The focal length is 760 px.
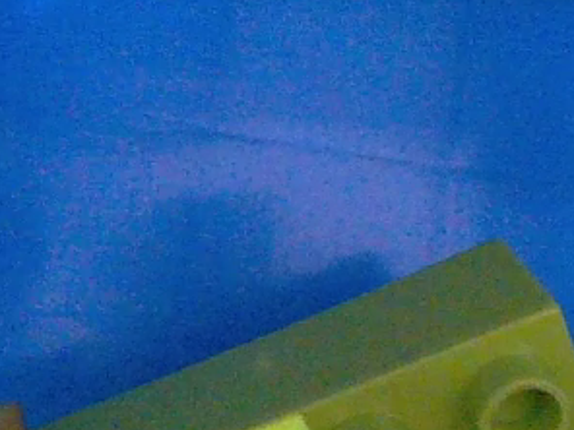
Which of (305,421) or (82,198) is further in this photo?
(82,198)

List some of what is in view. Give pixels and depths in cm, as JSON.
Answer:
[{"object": "lime-green lego", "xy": [322, 401], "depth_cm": 8.0}]

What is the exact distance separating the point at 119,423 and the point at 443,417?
3.7 cm

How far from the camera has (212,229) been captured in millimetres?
126

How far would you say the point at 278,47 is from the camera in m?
0.129

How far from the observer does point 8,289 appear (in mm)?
123

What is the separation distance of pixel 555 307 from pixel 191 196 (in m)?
0.066

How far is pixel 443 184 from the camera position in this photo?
13.1 centimetres

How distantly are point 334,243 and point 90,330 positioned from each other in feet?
0.138

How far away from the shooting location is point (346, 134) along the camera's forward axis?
0.130 metres

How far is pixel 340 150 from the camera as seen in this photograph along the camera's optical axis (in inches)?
5.09

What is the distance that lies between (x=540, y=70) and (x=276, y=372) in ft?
0.260

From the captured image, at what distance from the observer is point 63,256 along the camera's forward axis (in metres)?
0.124

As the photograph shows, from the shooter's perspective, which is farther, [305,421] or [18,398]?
[18,398]

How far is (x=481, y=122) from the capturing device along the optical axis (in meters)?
0.132

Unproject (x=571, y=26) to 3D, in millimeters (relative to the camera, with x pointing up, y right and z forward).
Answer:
(35, 52, 135)

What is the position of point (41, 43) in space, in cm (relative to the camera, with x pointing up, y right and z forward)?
(2.8, -4.0, 12.5)

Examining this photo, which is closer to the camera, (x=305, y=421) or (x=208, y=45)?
(x=305, y=421)
